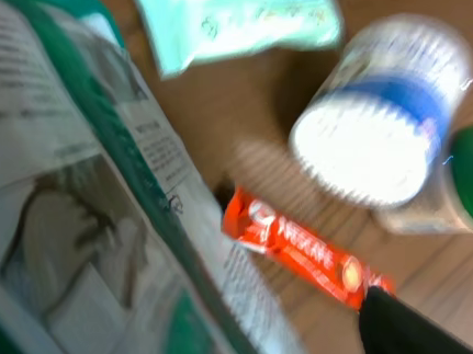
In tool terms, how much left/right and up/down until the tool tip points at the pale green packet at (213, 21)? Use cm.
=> Left: 0.9 centimeters / up: 6.5 centimeters.
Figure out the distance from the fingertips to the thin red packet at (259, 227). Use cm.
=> Approximately 9.5 centimeters.
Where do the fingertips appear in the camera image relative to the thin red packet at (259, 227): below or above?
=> Below.
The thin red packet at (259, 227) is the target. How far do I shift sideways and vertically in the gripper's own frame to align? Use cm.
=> Right: 1.5 centimeters / down: 3.4 centimeters.
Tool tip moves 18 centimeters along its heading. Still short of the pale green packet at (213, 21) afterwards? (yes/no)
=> No.
